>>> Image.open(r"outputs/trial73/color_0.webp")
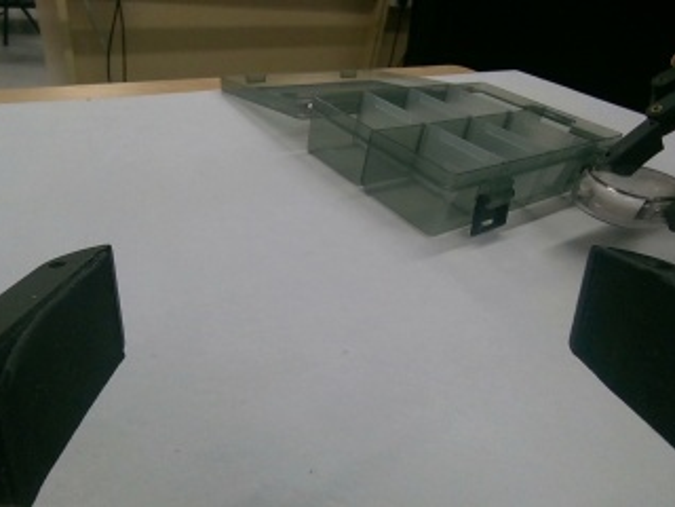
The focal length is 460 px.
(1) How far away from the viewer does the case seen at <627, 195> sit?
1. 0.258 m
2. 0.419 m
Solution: 1. 0.258 m
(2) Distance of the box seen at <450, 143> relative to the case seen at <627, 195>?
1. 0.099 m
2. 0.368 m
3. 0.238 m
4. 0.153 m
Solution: 1. 0.099 m
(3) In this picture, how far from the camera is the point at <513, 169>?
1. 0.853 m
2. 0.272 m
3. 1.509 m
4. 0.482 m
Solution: 2. 0.272 m
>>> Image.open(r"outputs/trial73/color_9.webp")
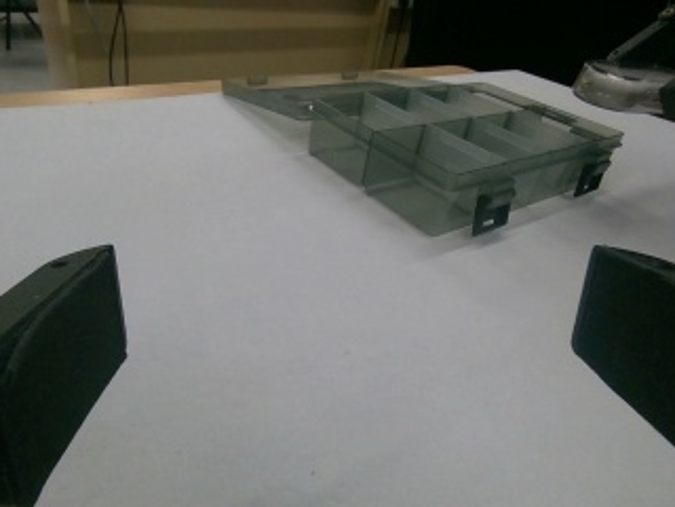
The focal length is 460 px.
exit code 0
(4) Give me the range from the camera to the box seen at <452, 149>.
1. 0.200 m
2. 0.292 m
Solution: 2. 0.292 m
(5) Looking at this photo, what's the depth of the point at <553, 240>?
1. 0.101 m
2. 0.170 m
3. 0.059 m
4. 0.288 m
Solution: 4. 0.288 m
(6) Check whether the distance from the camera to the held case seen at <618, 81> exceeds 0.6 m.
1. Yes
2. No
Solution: 2. No
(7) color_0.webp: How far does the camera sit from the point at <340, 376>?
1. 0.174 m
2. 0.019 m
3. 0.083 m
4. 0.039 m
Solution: 1. 0.174 m
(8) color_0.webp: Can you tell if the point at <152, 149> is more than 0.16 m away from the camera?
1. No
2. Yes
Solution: 2. Yes
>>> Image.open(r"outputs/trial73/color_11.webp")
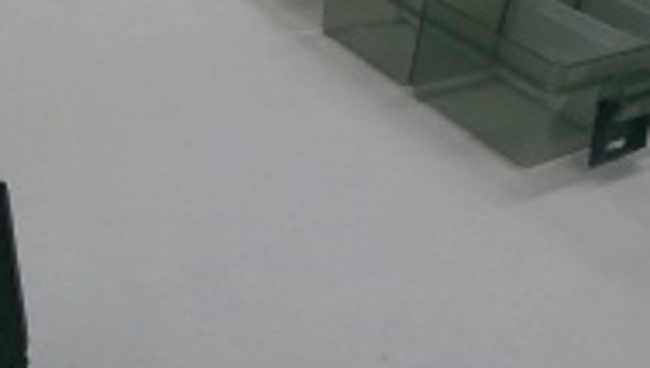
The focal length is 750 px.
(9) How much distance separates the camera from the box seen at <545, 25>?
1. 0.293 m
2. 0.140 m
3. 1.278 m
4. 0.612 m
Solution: 1. 0.293 m
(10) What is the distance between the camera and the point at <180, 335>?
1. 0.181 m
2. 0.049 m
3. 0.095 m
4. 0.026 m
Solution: 1. 0.181 m
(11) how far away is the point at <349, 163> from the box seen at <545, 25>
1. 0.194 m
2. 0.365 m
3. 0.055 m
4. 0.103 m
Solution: 4. 0.103 m
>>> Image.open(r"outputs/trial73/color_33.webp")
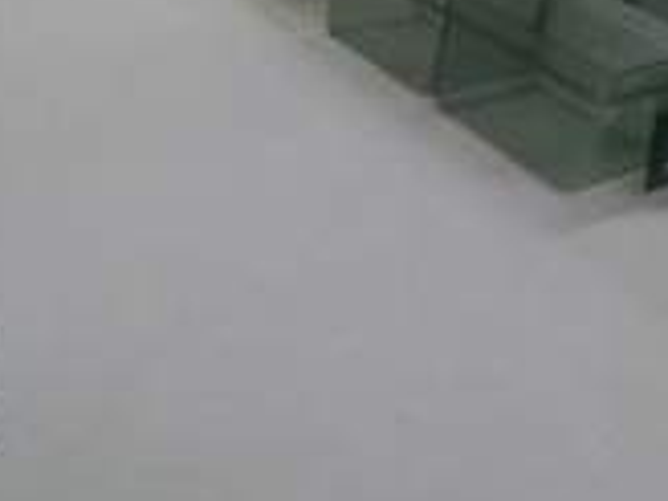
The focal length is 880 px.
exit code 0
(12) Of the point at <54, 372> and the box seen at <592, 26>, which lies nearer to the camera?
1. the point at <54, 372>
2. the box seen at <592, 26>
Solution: 1. the point at <54, 372>
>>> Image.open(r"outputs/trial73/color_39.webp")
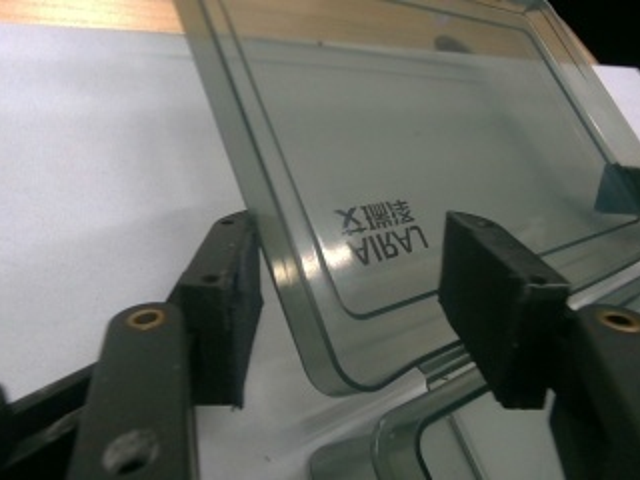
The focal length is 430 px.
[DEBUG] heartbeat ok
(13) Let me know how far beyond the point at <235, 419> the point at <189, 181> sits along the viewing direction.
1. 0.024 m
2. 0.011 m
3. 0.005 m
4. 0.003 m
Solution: 1. 0.024 m
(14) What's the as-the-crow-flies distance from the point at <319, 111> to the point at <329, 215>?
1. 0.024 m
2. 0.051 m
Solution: 2. 0.051 m
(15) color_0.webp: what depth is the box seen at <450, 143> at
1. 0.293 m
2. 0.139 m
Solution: 1. 0.293 m
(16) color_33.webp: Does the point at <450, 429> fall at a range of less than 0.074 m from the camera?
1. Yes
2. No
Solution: 2. No
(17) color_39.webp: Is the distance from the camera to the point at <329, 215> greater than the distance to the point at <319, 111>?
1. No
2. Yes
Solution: 1. No
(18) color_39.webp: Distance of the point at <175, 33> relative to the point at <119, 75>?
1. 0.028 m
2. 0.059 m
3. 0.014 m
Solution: 1. 0.028 m
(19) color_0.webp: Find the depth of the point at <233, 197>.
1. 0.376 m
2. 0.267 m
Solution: 2. 0.267 m
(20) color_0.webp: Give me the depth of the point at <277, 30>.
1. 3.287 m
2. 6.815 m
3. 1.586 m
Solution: 3. 1.586 m
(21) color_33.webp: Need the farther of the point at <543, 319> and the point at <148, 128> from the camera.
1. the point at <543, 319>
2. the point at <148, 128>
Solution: 2. the point at <148, 128>
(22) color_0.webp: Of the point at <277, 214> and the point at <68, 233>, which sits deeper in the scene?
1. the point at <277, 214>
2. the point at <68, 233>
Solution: 1. the point at <277, 214>
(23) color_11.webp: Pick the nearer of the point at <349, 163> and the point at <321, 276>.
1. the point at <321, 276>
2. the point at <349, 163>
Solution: 1. the point at <321, 276>
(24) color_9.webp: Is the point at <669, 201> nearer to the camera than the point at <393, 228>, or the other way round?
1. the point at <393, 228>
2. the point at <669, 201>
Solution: 1. the point at <393, 228>
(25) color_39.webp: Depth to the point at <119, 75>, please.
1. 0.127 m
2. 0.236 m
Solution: 1. 0.127 m
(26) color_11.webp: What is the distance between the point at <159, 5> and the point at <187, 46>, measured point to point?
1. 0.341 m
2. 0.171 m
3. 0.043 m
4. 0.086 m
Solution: 3. 0.043 m
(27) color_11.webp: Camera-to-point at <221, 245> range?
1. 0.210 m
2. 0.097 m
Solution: 1. 0.210 m
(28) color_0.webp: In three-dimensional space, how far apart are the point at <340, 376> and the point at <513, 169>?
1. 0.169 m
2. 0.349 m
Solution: 1. 0.169 m
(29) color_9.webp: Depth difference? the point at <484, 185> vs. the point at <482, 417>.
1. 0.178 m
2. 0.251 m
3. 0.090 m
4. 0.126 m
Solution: 3. 0.090 m
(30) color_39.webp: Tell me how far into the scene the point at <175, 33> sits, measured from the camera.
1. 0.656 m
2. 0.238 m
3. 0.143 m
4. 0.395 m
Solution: 3. 0.143 m
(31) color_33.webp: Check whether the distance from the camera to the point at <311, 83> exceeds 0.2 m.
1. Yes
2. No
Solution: 1. Yes
